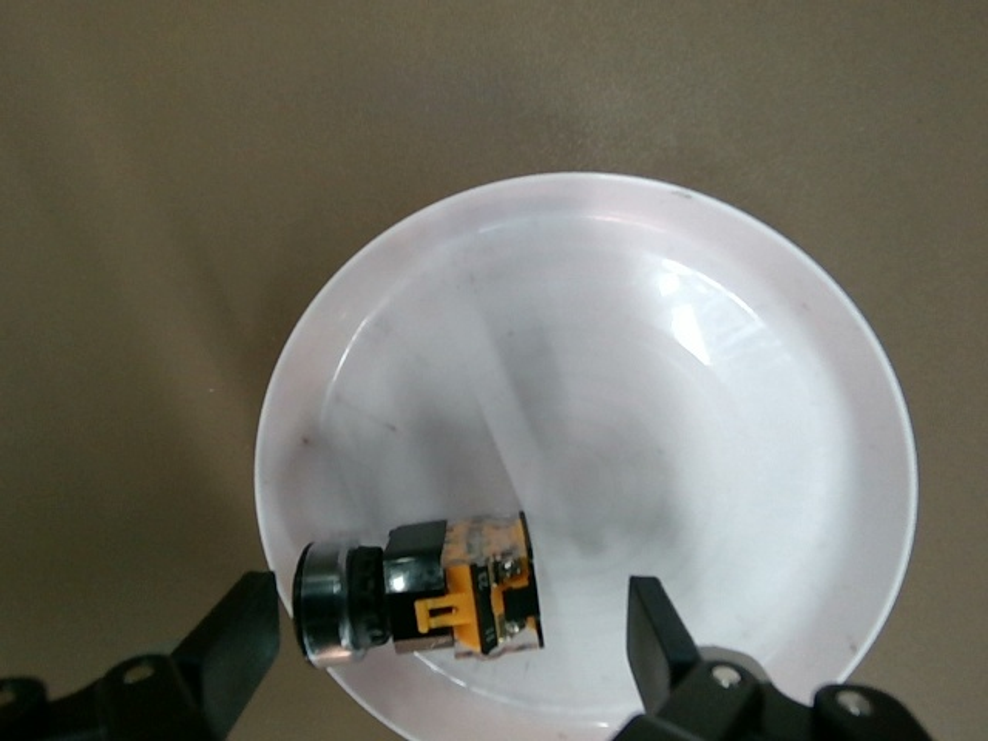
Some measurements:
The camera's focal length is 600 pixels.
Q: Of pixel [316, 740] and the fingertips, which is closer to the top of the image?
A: The fingertips are closer to the top edge than pixel [316, 740].
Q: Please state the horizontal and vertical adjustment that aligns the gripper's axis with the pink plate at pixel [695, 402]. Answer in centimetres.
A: To line the gripper up with the pink plate at pixel [695, 402] in its own frame, it should move 6.9 cm right and 4.9 cm up.
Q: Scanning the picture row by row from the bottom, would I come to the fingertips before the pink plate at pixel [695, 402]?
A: Yes.
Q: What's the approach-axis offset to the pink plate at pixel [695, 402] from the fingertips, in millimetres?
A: 17 mm forward.
